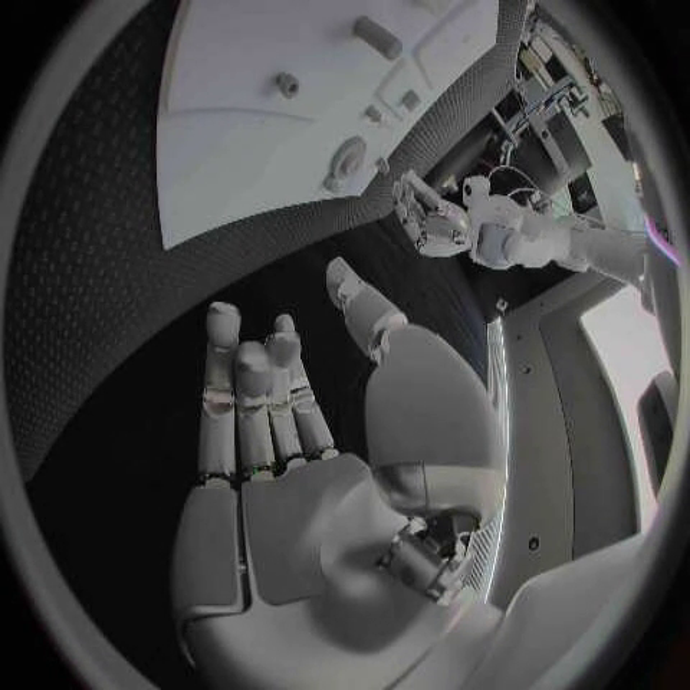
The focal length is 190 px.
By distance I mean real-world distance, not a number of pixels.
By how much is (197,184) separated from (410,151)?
475 millimetres

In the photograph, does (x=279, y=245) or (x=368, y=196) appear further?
(x=368, y=196)

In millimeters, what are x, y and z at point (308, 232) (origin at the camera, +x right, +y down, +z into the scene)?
(-67, -193, 388)

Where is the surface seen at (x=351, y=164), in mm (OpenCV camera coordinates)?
(18, -212, 239)

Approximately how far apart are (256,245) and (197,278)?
103mm

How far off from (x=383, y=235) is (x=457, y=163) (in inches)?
30.33

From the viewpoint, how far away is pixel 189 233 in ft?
0.481

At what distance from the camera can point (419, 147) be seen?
0.371 metres

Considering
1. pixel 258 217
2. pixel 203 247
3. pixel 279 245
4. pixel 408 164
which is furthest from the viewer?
pixel 408 164

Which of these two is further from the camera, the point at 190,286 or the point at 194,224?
the point at 190,286

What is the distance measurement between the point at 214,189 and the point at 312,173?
13.9 centimetres

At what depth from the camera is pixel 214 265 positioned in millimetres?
228

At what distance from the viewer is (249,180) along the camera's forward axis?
0.520 feet

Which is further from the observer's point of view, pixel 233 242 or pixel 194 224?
pixel 233 242

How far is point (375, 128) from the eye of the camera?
21.6 cm

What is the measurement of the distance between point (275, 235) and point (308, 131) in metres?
0.165

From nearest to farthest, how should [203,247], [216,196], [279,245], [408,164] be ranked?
[216,196], [203,247], [279,245], [408,164]

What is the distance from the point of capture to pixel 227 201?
159mm

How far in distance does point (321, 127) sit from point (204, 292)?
24.4 cm

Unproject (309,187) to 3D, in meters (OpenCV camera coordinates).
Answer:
(-0.043, -0.184, 0.247)

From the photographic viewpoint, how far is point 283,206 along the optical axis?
9.54 inches

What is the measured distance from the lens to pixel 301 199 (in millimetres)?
257

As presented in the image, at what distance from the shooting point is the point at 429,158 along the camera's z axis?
1.596ft
